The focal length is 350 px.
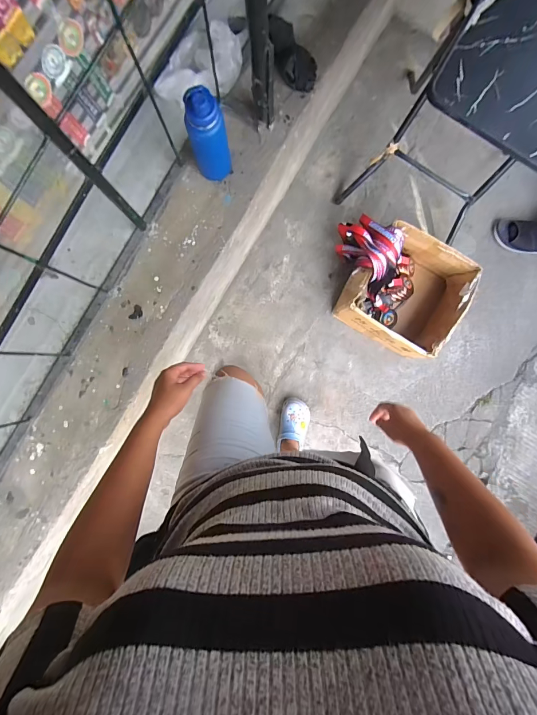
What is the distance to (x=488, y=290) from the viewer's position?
1.389 m

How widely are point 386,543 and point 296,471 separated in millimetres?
169

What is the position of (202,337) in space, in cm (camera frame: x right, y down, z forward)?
(-25.3, -7.8, 133.0)

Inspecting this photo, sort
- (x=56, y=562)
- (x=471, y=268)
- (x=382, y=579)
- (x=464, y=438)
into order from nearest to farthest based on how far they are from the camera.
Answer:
(x=382, y=579), (x=56, y=562), (x=471, y=268), (x=464, y=438)

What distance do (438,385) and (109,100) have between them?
55.41 inches

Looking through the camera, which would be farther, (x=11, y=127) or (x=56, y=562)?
(x=11, y=127)

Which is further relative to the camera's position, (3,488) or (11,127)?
(3,488)

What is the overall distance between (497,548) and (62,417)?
101.1 cm

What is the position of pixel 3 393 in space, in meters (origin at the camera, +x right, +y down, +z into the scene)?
(-0.784, 0.106, 1.031)

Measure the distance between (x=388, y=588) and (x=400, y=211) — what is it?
141.0cm

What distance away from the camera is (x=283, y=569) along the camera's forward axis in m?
0.212

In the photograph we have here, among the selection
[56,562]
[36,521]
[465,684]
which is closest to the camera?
[465,684]

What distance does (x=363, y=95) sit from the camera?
1.306m

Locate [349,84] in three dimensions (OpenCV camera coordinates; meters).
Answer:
(0.296, -0.997, 1.273)

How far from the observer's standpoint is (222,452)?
0.564m

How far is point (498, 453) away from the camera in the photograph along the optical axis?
1421mm

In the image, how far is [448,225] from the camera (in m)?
1.386

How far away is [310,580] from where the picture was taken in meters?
0.203

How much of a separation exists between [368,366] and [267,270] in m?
0.534

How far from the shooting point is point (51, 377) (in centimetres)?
97.1

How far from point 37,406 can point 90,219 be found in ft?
1.757

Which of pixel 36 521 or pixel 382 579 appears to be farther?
pixel 36 521

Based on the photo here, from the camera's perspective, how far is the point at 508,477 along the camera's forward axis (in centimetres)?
142.9
